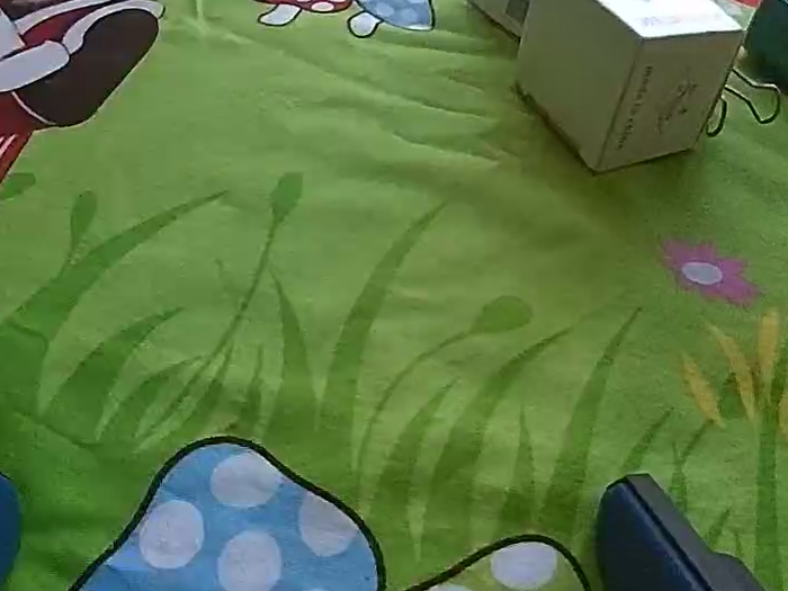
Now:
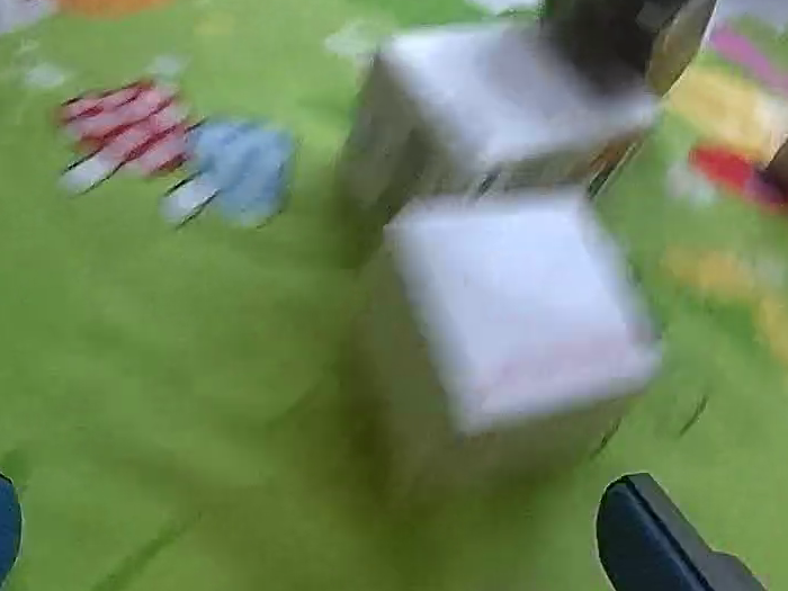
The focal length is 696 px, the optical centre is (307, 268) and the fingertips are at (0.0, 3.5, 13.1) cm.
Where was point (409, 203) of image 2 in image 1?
out of view
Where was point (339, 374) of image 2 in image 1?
[519, 104]
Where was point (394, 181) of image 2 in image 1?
out of view
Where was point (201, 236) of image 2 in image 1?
[385, 40]
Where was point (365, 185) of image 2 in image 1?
out of view
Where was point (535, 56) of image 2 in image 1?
out of view
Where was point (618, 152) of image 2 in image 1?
out of view
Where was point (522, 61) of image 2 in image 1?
out of view
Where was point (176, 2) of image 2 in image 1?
out of view
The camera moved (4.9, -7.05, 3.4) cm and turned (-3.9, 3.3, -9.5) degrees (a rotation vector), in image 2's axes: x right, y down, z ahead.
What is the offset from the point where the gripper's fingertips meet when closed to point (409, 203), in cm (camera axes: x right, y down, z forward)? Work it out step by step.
Same point in image 1: out of view, so can't triangulate
Estimated depth ≈ 15.4 cm
Right of the camera = (x - centre x) · depth / focal length = (409 - 307) · 15.4 / 696 = 2.3 cm
Down from the camera = (y - centre y) · depth / focal length = (203 - 268) · 15.4 / 696 = -1.4 cm
From the fingertips = (right, down, depth) - fingertips = (2.3, -1.4, 15.4) - (0.0, 3.5, 13.1) = (2.3, -4.9, 2.3) cm
Between the fingers? no
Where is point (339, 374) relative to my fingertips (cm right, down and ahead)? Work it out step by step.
Same point in image 1: (519, 104)
Lens distortion: small
With the camera's turn undone = (519, 104) rotated by (3.9, -3.3, 9.5) degrees = (507, 91)
Disparity in y = 91 - 374 = -283 px
Pixels from centre = 91 - 268 = -177 px
Depth = (focal length · move down - pixels from centre · move ahead) / disparity = (696 · (-7.05) - (-177) · 3.4) / (-283) = (-4906.8 - (-601.8)) / (-283) = -4305 / (-283) = 15.2 cm
Right of the camera = (x - centre x) · depth / focal length = (339 - 307) · 15.2 / 696 = 0.7 cm
Down from the camera = (y - centre y) · depth / focal length = (374 - 268) · 15.2 / 696 = 2.3 cm
From the fingertips = (right, down, depth) - fingertips = (0.7, 2.3, 15.2) - (0.0, 3.5, 13.1) = (0.7, -1.2, 2.1) cm
Between the fingers? no
